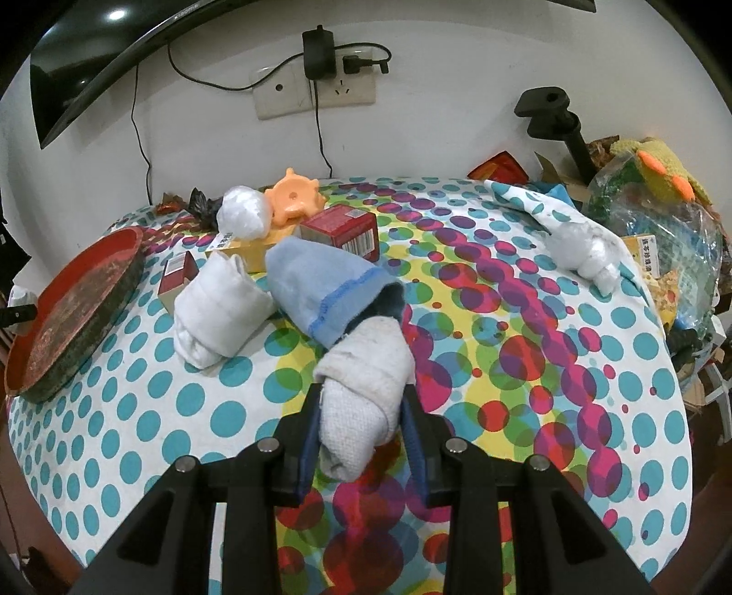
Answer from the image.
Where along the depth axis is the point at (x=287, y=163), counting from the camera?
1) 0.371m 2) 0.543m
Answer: 1) 0.371m
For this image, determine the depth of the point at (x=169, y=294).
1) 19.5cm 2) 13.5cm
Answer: 1) 19.5cm
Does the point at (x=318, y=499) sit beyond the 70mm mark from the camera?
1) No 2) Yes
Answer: 2) Yes
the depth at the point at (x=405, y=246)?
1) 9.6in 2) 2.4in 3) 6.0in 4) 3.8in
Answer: 1) 9.6in
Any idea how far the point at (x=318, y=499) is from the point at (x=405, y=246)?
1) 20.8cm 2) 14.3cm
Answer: 1) 20.8cm
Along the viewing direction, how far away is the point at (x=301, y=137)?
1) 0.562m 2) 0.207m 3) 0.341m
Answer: 3) 0.341m
